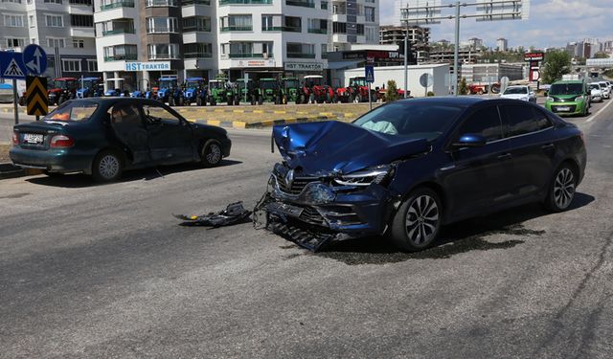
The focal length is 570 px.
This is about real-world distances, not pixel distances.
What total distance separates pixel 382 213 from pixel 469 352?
6.37ft

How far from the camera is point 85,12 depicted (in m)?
76.8

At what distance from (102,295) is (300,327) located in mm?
1791

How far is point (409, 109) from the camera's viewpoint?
673 centimetres

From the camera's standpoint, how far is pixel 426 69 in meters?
58.2

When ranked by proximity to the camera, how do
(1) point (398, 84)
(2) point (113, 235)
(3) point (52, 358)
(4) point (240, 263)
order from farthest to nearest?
1. (1) point (398, 84)
2. (2) point (113, 235)
3. (4) point (240, 263)
4. (3) point (52, 358)

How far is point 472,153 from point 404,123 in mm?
846

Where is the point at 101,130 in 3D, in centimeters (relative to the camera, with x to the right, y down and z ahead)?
(-369, -88, 1016)

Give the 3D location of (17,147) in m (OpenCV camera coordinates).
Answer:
(-5.21, -0.57, 10.22)

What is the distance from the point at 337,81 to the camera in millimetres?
75562

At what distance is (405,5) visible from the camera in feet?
121

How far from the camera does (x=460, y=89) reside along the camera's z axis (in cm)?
5175

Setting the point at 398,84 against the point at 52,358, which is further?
the point at 398,84

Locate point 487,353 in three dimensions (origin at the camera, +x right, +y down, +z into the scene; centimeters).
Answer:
(115, 111, 359)

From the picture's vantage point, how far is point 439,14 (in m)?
35.9

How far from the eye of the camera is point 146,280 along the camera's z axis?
5043 mm

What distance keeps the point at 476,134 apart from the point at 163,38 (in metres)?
65.4

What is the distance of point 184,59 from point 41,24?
2102cm

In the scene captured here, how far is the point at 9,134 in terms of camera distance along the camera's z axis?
2069cm

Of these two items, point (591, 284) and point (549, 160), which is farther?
point (549, 160)

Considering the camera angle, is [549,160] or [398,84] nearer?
[549,160]

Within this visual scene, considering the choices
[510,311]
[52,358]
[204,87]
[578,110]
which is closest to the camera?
[52,358]

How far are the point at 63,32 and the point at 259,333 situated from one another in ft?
266
